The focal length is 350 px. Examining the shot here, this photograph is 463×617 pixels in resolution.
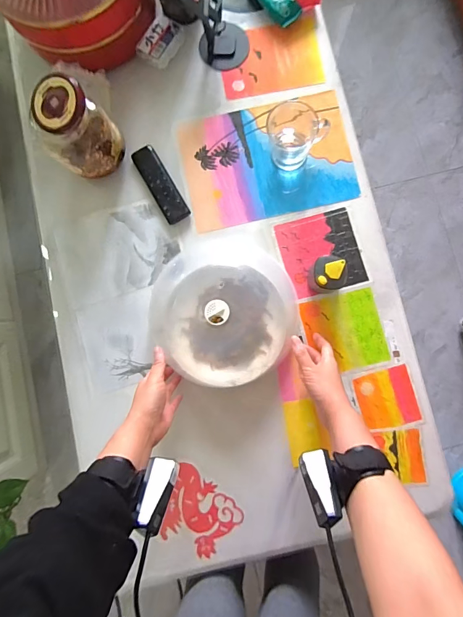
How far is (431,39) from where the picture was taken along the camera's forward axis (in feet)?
3.383

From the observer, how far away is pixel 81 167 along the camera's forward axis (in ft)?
1.931

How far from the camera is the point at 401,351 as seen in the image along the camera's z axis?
587 millimetres

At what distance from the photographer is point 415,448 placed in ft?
1.918

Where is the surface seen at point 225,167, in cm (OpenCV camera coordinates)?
(-1.0, -25.9, 62.2)

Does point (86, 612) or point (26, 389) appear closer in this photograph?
point (86, 612)

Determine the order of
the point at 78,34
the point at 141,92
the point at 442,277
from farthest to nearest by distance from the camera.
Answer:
the point at 442,277, the point at 141,92, the point at 78,34

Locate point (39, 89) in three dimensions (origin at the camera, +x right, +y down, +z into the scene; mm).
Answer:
(-266, -307, 491)

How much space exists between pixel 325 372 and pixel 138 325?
330 millimetres

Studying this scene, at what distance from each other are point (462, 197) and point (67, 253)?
1.091 meters

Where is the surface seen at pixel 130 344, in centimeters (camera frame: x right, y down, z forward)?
(-17.1, 5.8, 64.2)

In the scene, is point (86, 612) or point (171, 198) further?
point (171, 198)

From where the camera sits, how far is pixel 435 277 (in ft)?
3.285

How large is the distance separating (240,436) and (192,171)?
0.470 metres

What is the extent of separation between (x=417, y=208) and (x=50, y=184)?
0.970 metres

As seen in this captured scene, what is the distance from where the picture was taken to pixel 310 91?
0.603 meters

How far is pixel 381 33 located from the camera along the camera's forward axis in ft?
3.389

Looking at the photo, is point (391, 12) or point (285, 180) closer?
point (285, 180)

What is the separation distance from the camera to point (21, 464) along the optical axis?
1.032 m

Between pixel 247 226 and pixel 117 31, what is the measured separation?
0.393m

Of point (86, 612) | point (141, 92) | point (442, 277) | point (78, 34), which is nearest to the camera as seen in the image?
point (86, 612)

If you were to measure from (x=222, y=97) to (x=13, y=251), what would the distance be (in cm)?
87.0

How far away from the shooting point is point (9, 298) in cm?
109.7
